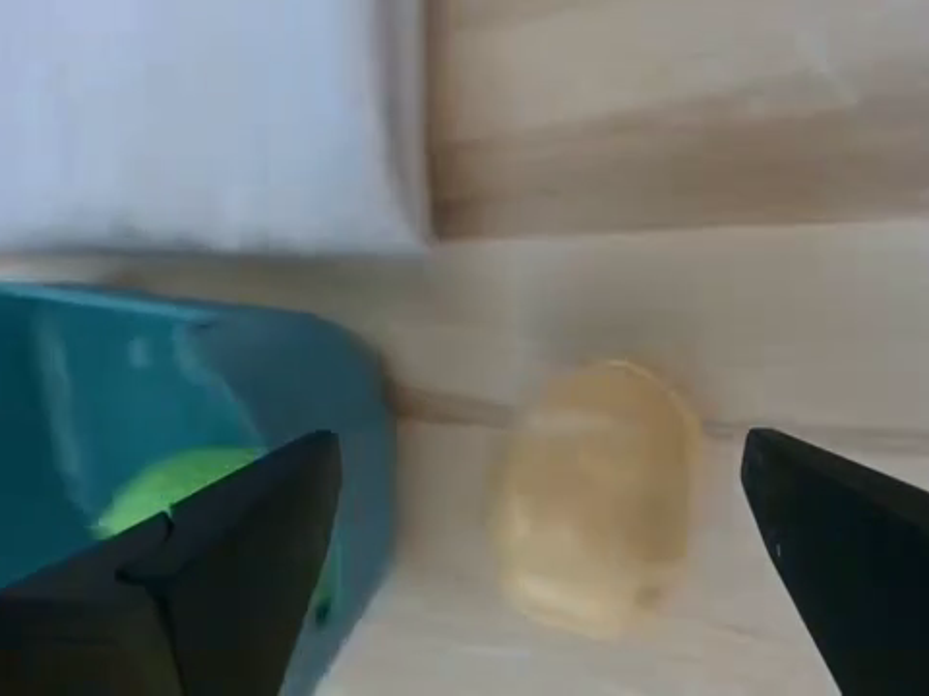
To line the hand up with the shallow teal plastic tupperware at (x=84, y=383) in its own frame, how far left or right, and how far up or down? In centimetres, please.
15.3 centimetres left; 2.9 centimetres down

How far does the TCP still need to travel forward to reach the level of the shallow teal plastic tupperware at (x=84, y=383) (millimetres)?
around 104 millimetres

